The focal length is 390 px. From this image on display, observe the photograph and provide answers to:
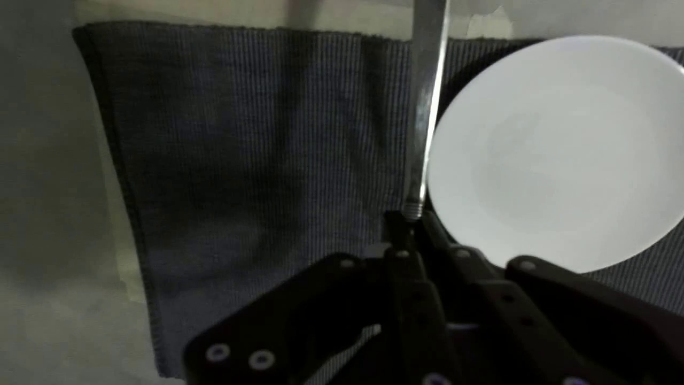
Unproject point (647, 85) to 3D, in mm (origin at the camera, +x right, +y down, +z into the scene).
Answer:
(157, -56, 202)

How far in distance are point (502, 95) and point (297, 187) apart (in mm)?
144

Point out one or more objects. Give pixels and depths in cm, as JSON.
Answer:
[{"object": "white plate", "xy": [567, 154], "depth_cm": 23.0}]

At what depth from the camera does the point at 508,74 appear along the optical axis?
21.3cm

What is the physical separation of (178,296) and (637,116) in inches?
13.94

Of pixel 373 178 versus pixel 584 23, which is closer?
pixel 584 23

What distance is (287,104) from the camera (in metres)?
0.256

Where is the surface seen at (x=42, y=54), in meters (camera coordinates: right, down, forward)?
(-0.209, -0.097, 0.273)

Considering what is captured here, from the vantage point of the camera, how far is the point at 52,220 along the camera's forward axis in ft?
1.118

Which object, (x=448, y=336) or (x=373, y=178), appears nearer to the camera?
(x=448, y=336)

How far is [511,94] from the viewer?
219 millimetres

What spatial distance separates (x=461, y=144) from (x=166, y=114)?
0.655 feet

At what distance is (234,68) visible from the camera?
25.1 cm

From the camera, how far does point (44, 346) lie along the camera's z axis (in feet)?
1.393

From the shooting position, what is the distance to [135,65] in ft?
0.859

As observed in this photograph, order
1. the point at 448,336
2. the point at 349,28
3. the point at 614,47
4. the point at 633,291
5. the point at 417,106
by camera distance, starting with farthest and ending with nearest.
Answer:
the point at 633,291
the point at 349,28
the point at 614,47
the point at 417,106
the point at 448,336

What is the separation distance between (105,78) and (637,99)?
0.326 meters

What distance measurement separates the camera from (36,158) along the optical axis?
1.031ft
